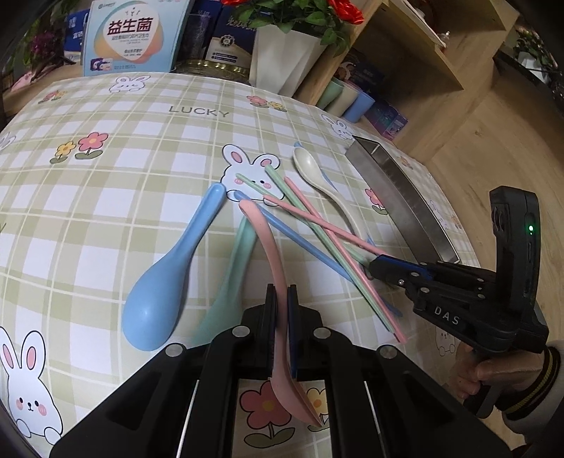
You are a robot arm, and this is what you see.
Input: Which one's nearer, the point at x=266, y=131 or the point at x=278, y=106? Return JSON.
Output: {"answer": "point at x=266, y=131"}
Input: Which one's nearer, the point at x=151, y=206 or the point at x=177, y=152? Return JSON.
Output: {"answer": "point at x=151, y=206"}
Input: Which one's nearer, the point at x=411, y=259 or the point at x=241, y=258? Return JSON.
Output: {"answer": "point at x=241, y=258"}
